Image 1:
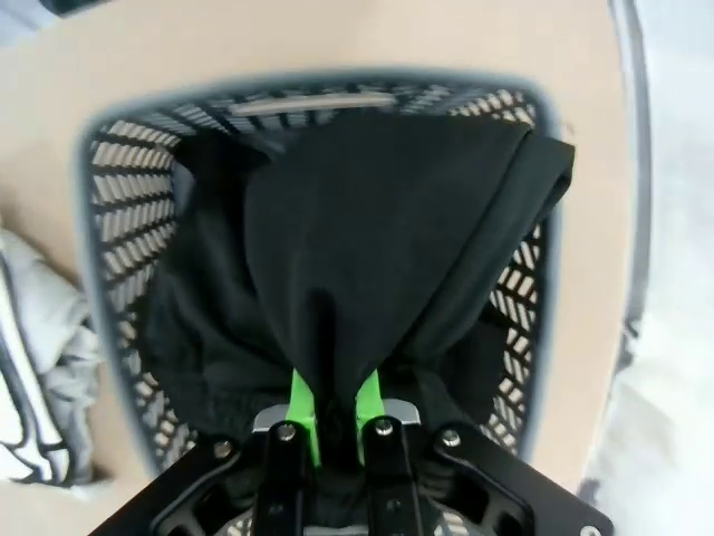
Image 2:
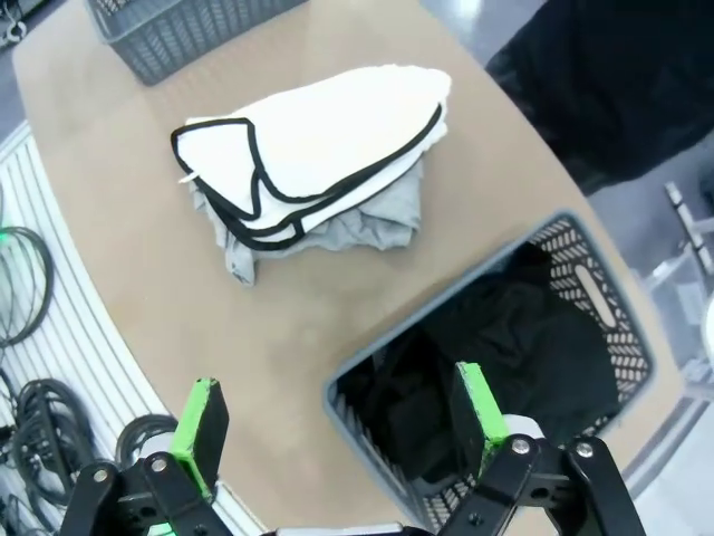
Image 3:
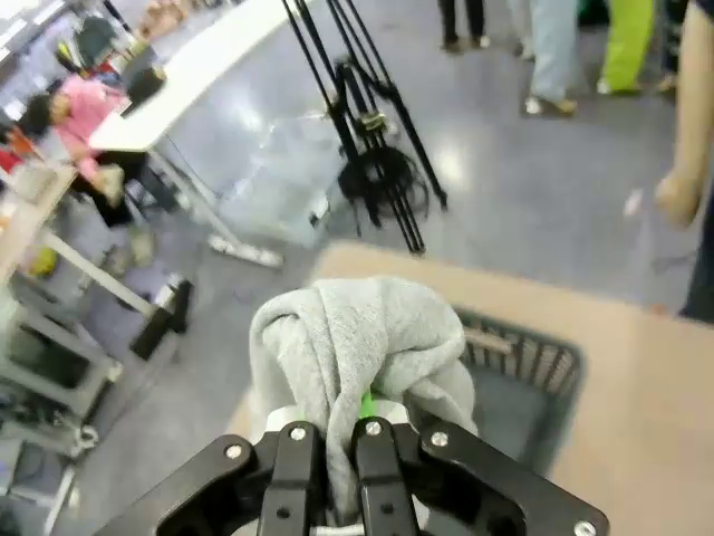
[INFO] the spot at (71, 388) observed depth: 1632 mm
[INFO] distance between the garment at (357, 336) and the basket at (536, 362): 272 mm
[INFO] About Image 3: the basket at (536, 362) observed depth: 335 mm
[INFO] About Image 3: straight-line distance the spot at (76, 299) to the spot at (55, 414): 1045 mm
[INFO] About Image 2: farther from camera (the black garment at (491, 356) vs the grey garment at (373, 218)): the grey garment
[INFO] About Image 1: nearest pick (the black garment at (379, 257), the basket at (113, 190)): the black garment
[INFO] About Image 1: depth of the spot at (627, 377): 1395 mm
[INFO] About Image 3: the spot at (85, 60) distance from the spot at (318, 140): 4425 mm
